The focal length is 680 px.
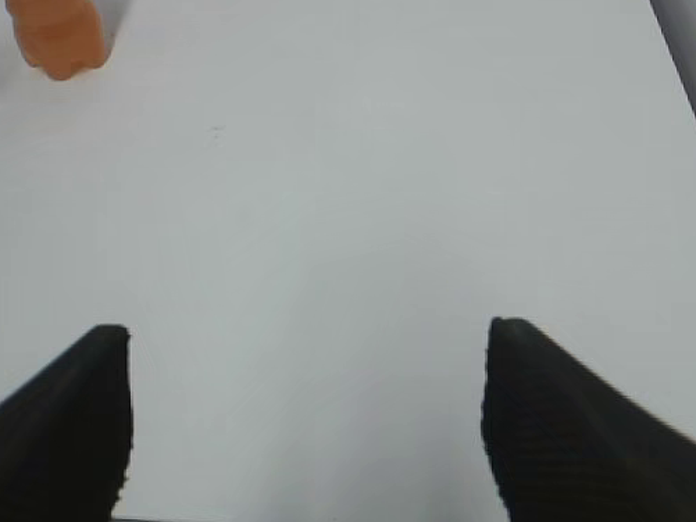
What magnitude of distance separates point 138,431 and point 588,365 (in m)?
0.24

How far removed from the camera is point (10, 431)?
0.273ft

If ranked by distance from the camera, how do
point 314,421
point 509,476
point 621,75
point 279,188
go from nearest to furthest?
point 509,476
point 314,421
point 279,188
point 621,75

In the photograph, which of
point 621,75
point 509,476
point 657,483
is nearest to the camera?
point 657,483

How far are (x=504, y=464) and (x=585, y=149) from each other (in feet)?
1.33

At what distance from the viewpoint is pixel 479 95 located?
505 mm

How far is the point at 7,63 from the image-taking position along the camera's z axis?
50.0 centimetres

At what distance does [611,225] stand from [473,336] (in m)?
0.13

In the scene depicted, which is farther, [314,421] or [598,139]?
[598,139]

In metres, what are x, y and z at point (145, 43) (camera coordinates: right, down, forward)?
(-0.158, -0.169, 0.520)

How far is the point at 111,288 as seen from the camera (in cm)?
39.8

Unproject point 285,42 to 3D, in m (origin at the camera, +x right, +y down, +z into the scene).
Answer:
(-0.049, -0.172, 0.528)

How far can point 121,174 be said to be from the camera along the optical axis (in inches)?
17.55

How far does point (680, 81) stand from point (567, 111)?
10.0 cm

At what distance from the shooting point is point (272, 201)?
440 mm

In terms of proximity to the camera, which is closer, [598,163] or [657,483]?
[657,483]

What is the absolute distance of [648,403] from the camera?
37.9 cm

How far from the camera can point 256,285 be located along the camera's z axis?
1.326ft

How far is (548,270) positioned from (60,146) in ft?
1.08

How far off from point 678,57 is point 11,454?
0.62 meters

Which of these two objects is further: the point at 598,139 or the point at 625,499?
the point at 598,139

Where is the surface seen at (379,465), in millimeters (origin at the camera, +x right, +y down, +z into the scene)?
(16, 103, 351)

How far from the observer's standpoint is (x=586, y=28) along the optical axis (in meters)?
0.56
